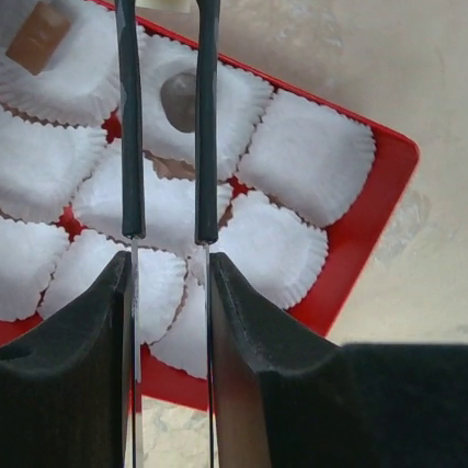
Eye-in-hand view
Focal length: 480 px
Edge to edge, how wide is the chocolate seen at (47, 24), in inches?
roughly 0.9 inches
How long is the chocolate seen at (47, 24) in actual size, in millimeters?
Around 36 millimeters long.
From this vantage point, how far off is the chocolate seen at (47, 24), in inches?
About 10.2 inches.
